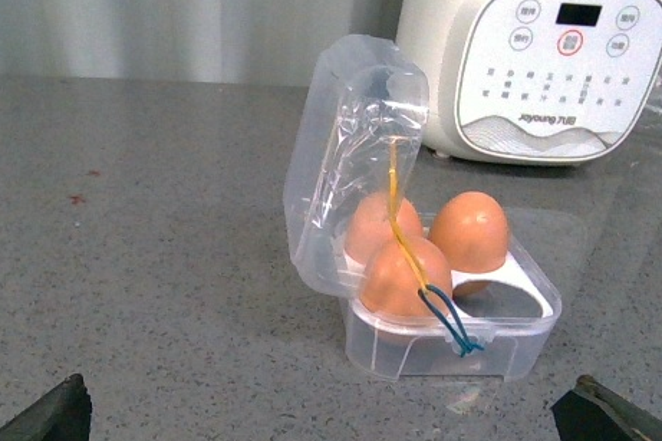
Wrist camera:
Looking at the image, how far left or right of the fingertips is the white kitchen appliance located at <536, 23>?
Right: 7.3 inches.
Looking at the image, how far left or right of the fingertips is the egg located at <468, 230>?
Right: 3.5 inches.
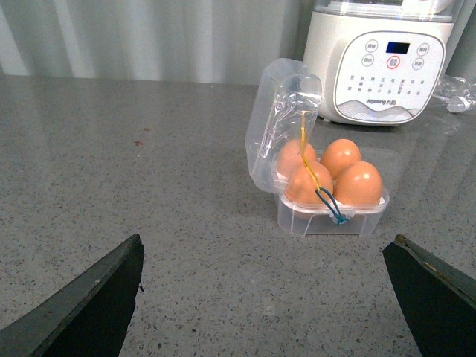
Looking at the image, how far left or right of the fingertips is the egg located at <359, 185>?
Right: 3.7 inches.
Looking at the image, how far left or right of the fingertips is the white kitchen appliance located at <374, 52>?
Right: 7.3 inches.
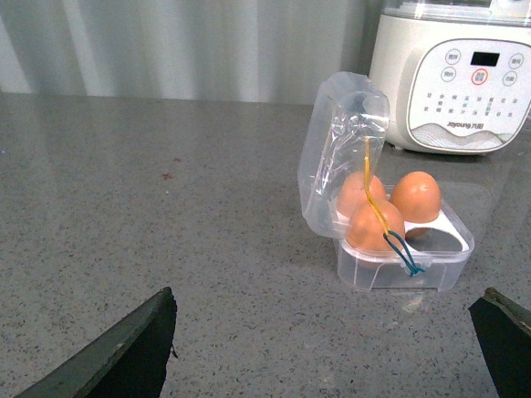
Looking at the image, how far left or right of the fingertips is the egg located at <416, 195>?
Right: 3.5 inches.
Looking at the image, how far left or right of the fingertips is the white kitchen appliance located at <457, 66>?
Right: 7.3 inches.
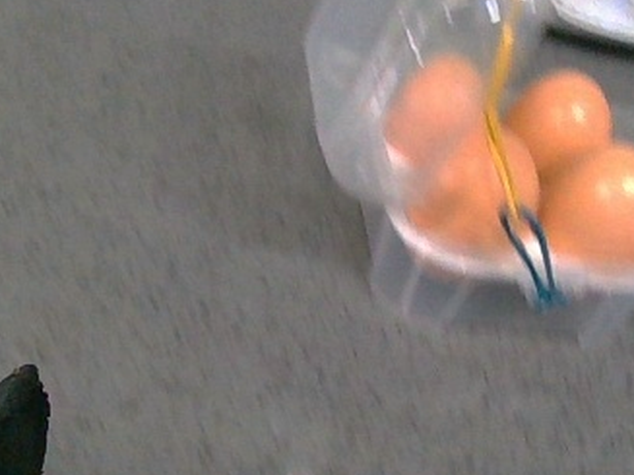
Looking at the image, how far left or right of the fingertips is the egg located at <605, 204>?
Right: 3.4 inches.
